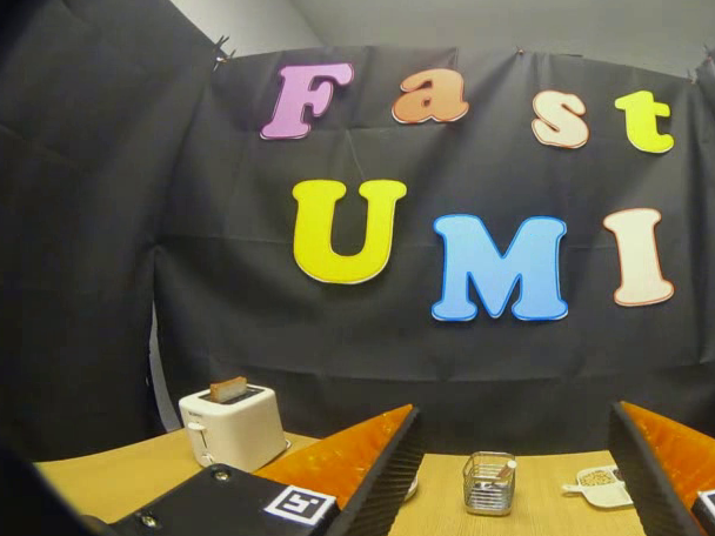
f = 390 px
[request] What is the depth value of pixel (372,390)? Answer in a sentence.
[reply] The z-distance from the camera to pixel (372,390) is 93 centimetres.
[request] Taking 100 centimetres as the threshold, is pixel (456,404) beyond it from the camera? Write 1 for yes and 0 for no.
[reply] 0
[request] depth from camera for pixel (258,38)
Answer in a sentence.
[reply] The depth of pixel (258,38) is 227 centimetres.
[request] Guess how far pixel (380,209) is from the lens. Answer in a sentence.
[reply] Relative to the camera, pixel (380,209) sits at a depth of 102 centimetres.
